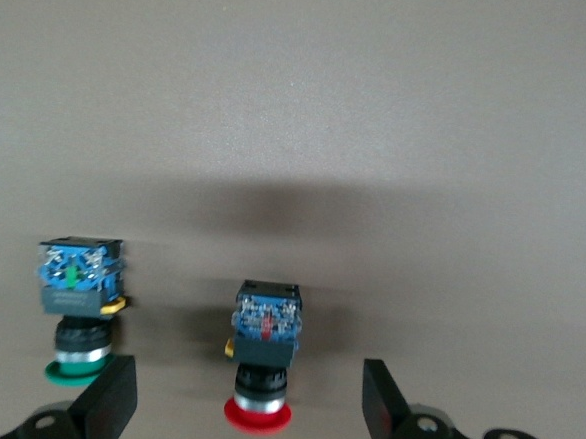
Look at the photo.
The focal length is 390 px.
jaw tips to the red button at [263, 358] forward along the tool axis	4 cm.
